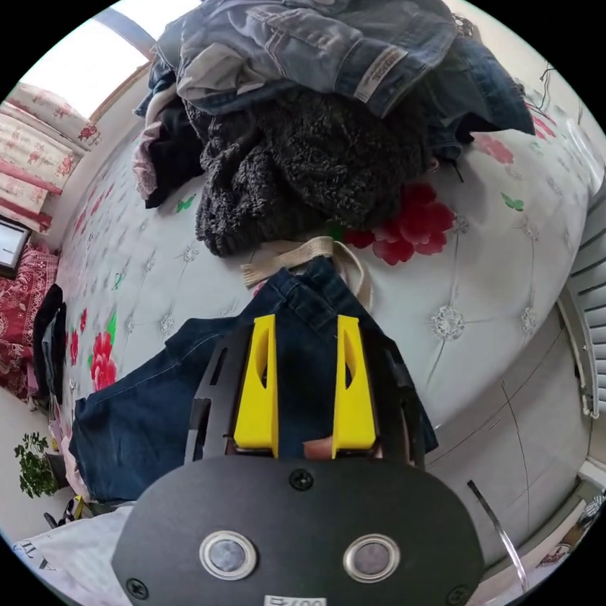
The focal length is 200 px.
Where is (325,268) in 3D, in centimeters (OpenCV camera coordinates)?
(2.1, -3.2, 18.7)

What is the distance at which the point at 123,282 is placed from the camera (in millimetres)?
343

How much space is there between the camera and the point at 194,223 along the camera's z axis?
301 mm

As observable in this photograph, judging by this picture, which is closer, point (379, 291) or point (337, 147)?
point (337, 147)

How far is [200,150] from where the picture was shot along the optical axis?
293 millimetres

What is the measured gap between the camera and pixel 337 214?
0.590 feet

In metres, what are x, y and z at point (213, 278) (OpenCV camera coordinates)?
(-0.120, -0.034, 0.257)

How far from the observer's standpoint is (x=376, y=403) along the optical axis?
67 mm

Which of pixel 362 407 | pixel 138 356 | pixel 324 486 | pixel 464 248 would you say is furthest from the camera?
pixel 138 356

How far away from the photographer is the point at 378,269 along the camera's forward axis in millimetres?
201

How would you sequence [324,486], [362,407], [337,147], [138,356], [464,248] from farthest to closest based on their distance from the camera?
[138,356], [464,248], [337,147], [362,407], [324,486]

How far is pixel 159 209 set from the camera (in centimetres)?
35.8

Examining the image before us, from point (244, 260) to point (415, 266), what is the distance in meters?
0.200

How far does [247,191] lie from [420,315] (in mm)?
221

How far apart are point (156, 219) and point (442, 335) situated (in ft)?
1.732

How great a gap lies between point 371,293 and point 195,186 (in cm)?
38.4

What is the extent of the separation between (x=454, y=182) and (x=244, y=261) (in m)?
0.298

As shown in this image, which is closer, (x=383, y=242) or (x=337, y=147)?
(x=337, y=147)

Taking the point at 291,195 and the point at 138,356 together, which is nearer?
the point at 291,195

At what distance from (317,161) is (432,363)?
0.686 ft

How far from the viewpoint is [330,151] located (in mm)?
146

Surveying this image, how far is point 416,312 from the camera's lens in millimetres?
179

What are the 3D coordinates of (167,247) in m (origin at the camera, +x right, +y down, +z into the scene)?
(-0.243, -0.106, 0.310)
